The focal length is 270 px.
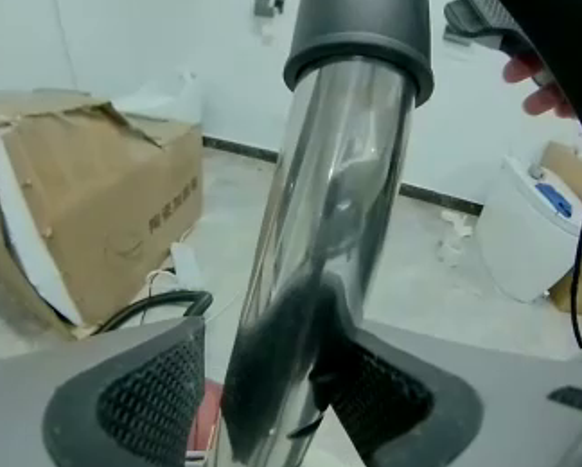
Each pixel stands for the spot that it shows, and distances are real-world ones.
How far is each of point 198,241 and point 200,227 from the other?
0.327 feet

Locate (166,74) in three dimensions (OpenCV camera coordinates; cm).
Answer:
(-79.3, -99.7, 142.0)

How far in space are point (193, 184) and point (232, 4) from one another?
1.225 m

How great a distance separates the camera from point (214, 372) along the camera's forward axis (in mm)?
736

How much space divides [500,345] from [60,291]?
1519mm

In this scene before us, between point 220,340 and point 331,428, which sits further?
point 220,340

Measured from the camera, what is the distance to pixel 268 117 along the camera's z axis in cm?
171.1

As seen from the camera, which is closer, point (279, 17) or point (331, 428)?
point (331, 428)

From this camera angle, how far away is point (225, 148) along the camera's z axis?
74.88 inches

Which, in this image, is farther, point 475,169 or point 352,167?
point 475,169

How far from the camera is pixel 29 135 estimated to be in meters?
0.365

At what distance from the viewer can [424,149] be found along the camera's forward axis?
63.62 inches

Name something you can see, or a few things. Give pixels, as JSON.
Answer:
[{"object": "chrome wand", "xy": [333, 200]}]

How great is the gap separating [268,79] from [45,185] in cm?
148.8

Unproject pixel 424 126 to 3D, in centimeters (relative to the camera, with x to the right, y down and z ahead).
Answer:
(84.8, -63.9, 152.6)

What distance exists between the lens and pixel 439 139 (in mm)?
1553

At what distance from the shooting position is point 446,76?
1.316 meters

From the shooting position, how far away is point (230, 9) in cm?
130.4
